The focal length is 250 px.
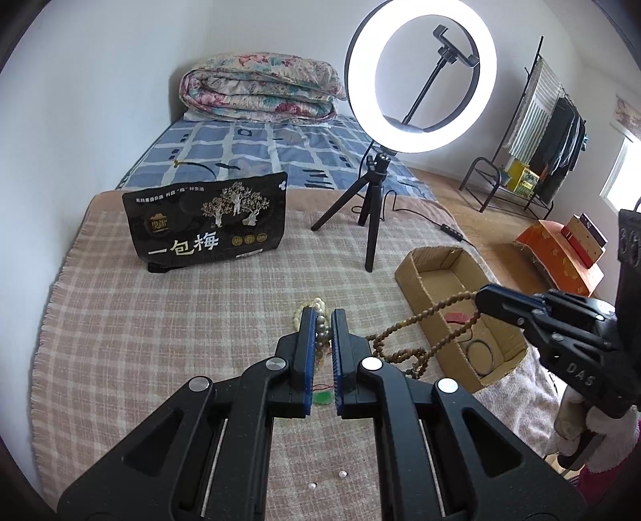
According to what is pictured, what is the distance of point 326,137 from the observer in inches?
38.49

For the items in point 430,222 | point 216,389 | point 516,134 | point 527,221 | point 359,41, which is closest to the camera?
point 216,389

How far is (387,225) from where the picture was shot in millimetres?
558

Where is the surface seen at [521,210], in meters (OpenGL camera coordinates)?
(2.339, 0.492, -2.150)

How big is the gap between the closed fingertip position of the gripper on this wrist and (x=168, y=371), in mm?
238

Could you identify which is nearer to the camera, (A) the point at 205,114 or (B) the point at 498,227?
(A) the point at 205,114

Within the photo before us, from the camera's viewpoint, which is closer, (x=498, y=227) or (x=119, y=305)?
(x=119, y=305)

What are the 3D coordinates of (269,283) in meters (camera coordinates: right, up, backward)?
(-0.079, -0.047, -0.369)

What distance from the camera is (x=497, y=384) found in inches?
11.87

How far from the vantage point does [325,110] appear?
1.008m

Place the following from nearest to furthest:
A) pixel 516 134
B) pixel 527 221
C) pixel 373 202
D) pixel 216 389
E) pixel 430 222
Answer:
pixel 216 389 < pixel 373 202 < pixel 430 222 < pixel 516 134 < pixel 527 221

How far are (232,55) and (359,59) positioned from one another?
90.9 cm

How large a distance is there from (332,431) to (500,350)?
34.7 centimetres

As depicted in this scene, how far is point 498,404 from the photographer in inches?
10.80

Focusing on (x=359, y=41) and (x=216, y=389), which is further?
(x=359, y=41)

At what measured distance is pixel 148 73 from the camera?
1.555 feet

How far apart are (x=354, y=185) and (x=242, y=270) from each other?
23.3cm

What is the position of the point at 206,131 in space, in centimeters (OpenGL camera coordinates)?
(-44.1, 46.7, -79.6)

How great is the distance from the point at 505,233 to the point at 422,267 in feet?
5.466

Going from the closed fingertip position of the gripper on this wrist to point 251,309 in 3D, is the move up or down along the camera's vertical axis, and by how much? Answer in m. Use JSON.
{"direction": "down", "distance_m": 0.045}

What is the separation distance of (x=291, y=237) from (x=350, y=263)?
0.119 metres

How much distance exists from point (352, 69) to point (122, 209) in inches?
19.62

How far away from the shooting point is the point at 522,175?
1.551m

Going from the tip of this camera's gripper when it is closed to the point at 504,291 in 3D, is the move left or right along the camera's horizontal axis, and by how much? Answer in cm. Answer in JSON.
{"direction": "right", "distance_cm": 12.9}

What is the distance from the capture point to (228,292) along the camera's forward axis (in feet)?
1.110

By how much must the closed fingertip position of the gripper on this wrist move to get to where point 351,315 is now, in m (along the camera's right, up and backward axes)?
(0.047, -0.061, -0.233)

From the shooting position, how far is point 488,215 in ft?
5.459
